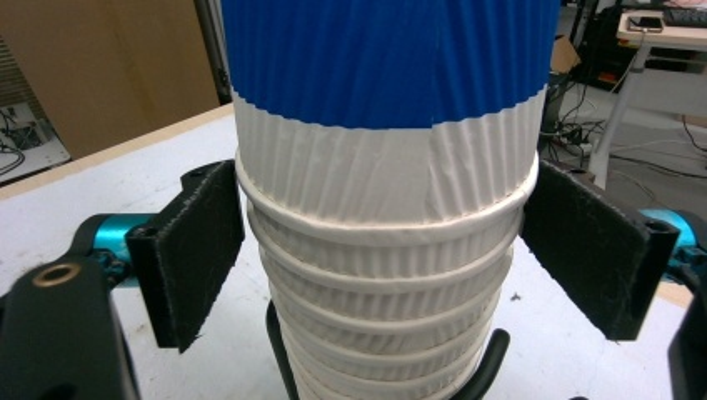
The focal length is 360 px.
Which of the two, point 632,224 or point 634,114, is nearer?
point 632,224

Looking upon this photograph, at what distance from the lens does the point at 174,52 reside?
172.6cm

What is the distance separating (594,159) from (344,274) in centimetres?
177.5

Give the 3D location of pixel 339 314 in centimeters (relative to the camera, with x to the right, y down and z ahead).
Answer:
(-0.3, 2.4, 7.7)

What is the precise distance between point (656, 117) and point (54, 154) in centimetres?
309.5

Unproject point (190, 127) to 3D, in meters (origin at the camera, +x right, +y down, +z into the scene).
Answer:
(-0.267, -0.118, 0.595)

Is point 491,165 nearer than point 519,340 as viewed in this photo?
Yes

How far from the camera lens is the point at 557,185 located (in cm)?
9.1

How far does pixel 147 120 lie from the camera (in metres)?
1.778

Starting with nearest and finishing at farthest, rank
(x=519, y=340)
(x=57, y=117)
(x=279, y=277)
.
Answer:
1. (x=279, y=277)
2. (x=519, y=340)
3. (x=57, y=117)

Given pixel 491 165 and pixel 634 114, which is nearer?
pixel 491 165

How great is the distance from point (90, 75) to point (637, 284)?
1971 millimetres

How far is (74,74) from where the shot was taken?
1512 millimetres

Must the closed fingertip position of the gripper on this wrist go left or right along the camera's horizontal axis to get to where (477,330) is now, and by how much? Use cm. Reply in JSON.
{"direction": "right", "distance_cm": 2.2}

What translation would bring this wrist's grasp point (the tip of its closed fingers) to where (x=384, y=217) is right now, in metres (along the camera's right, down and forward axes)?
(-0.004, -0.003, -0.051)

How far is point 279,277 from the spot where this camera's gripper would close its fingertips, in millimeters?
41

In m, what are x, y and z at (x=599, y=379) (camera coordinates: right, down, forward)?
(0.168, 0.123, 0.245)

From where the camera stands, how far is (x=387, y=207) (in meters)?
0.060

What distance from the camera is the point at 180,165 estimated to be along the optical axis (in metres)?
0.496

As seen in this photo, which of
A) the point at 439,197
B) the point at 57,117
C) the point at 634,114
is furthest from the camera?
the point at 634,114

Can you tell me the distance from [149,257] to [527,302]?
0.993ft

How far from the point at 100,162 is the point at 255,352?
1.352ft

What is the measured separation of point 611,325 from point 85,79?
1.973 meters

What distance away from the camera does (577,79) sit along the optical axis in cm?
242.4

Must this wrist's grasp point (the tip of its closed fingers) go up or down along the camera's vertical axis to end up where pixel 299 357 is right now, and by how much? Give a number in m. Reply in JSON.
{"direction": "down", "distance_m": 0.038}

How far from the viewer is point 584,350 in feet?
0.858

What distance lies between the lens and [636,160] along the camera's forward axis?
5.398 feet
